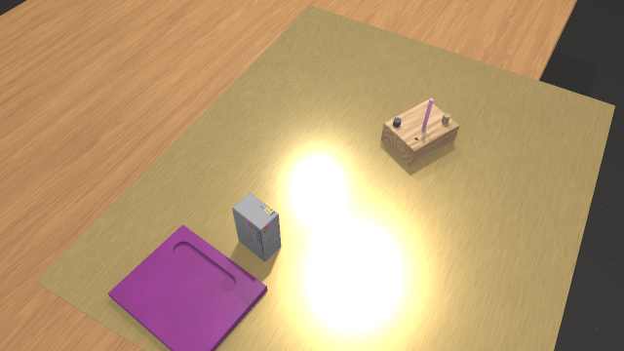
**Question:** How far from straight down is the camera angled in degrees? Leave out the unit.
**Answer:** 38

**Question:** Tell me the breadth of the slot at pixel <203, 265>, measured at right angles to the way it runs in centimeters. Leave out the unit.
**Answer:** 2

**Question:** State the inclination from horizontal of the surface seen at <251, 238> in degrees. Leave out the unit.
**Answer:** 90

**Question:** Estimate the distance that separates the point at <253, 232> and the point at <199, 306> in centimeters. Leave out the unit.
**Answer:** 8

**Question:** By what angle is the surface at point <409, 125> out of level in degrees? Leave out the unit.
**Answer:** 0

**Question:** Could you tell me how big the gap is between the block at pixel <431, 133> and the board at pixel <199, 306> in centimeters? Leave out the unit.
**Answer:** 21

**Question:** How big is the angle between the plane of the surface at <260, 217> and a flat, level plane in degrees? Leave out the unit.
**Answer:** 0

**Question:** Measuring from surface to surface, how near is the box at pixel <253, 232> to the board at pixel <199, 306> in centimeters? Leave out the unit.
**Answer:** 2

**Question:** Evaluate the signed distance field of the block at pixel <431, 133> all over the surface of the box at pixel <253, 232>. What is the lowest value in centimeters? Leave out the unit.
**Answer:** 17

